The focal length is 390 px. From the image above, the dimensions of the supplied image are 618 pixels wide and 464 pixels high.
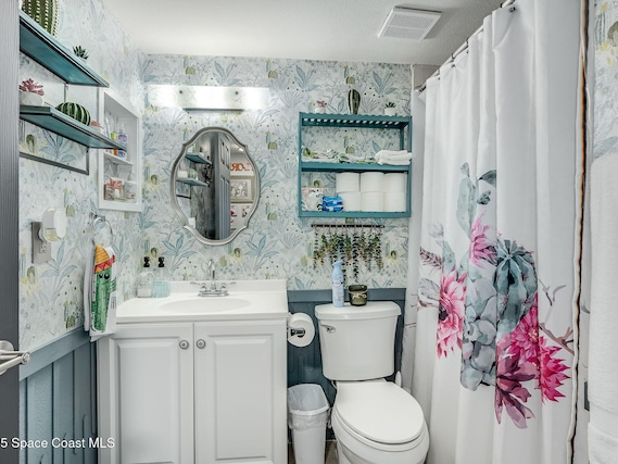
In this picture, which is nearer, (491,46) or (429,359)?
(491,46)

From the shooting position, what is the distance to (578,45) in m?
1.13

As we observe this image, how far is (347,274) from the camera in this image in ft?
7.72

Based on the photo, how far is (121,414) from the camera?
5.71 feet

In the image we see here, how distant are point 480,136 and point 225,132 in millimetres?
1433

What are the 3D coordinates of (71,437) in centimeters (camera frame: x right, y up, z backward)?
(-95, -82, -156)

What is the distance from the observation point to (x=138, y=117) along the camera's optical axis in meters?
2.12

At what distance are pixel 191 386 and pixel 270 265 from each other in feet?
2.66

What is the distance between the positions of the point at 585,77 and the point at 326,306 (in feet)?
5.06

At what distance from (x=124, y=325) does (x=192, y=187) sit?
883 millimetres

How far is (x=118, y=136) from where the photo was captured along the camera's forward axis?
1.91m

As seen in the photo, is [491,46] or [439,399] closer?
[491,46]

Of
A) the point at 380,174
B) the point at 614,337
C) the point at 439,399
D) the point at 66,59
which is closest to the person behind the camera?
the point at 614,337

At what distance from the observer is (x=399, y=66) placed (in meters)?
2.38

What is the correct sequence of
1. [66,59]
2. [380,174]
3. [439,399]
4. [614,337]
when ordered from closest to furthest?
1. [614,337]
2. [66,59]
3. [439,399]
4. [380,174]

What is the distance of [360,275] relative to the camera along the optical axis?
7.76 feet

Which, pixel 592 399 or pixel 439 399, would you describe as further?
pixel 439 399

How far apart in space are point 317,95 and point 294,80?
0.52 feet

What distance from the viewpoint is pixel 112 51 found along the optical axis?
1.86 metres

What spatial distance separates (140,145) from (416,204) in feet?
5.26

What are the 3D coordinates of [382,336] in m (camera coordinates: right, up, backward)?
(0.40, -0.56, -2.09)

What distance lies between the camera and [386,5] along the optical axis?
5.74ft

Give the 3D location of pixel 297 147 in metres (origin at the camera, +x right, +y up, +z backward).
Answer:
(-0.07, 0.51, -2.33)
